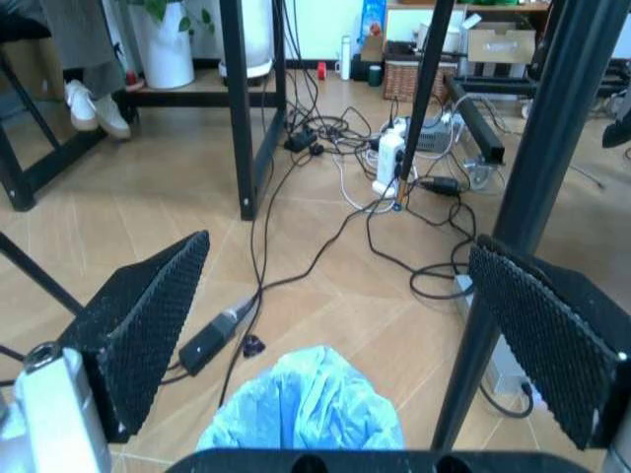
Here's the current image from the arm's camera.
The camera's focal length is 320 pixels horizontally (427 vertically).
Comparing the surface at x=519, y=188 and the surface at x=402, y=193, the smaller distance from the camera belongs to the surface at x=519, y=188.
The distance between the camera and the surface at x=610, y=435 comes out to 7.5 centimetres.
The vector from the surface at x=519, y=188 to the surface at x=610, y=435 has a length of 30.4 centimetres.
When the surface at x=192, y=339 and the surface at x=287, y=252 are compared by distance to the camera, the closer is the surface at x=192, y=339.
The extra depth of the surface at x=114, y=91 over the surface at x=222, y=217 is 37.4 centimetres.
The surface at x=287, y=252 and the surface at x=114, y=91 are 115.7 centimetres apart.
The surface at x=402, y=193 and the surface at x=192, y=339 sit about 76.8 centimetres from each other.
